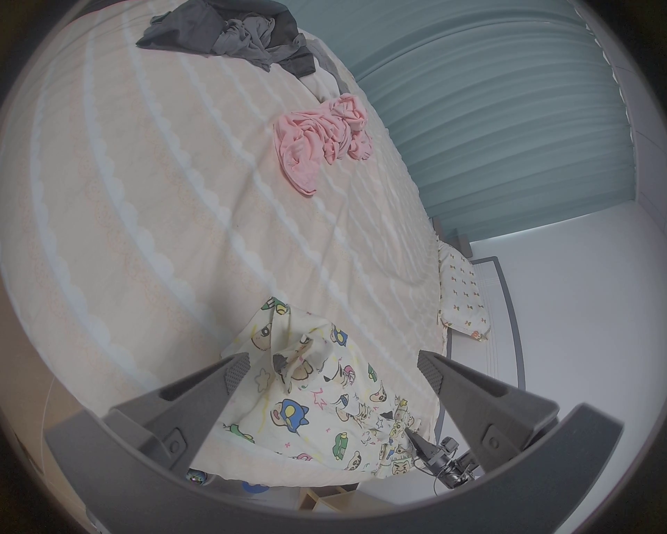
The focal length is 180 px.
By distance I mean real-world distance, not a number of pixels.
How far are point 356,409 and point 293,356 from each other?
0.564 ft

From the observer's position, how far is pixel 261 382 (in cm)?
14.1

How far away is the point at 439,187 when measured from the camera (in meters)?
1.266

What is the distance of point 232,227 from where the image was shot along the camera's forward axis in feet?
0.570

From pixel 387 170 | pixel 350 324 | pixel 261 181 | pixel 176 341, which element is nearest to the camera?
pixel 176 341

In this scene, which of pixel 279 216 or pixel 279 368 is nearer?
pixel 279 368

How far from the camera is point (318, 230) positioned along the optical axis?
27.2cm

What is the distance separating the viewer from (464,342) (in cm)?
90.1

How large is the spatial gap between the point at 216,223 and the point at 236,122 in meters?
0.161

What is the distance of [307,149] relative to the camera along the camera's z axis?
27.5cm

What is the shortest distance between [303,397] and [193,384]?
16.2 cm

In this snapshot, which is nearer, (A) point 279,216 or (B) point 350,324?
(A) point 279,216

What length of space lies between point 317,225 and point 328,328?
15.3cm

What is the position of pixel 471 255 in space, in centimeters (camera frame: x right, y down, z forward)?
(121.3, -10.1, 132.1)

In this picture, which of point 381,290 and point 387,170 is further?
point 387,170

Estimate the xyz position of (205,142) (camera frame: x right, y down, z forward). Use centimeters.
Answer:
(-14.9, -14.6, 15.6)

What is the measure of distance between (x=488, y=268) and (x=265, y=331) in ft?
5.336

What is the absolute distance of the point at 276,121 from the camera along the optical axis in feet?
0.798

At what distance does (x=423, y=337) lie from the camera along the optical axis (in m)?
0.581

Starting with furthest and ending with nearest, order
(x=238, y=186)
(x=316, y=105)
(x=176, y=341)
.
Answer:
(x=316, y=105)
(x=238, y=186)
(x=176, y=341)

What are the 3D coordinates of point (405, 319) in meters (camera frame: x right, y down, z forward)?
(0.204, 0.146, 0.472)

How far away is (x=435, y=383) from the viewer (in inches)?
2.87

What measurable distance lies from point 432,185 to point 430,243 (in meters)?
0.635
